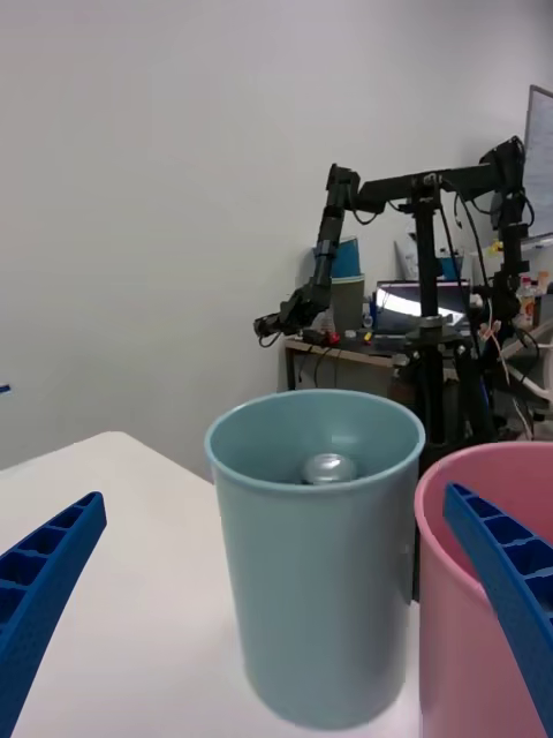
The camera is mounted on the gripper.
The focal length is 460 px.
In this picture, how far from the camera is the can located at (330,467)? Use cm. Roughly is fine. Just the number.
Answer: 40
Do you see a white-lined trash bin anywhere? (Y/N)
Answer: N
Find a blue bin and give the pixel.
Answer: (311,577)
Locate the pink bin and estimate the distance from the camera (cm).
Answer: (472,600), 19cm
